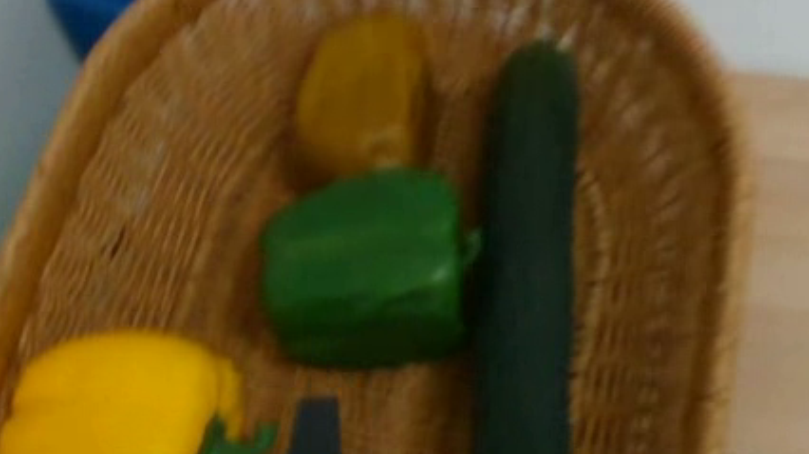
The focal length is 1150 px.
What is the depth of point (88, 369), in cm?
40.2
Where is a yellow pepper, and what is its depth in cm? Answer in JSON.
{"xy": [107, 428], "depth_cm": 38.8}
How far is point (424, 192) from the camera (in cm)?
42.2
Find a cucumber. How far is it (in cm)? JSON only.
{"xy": [526, 318], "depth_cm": 41.8}
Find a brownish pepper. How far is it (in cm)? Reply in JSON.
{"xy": [361, 95], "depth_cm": 46.3}
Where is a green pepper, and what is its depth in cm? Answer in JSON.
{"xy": [361, 266], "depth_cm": 41.4}
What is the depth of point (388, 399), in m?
0.459
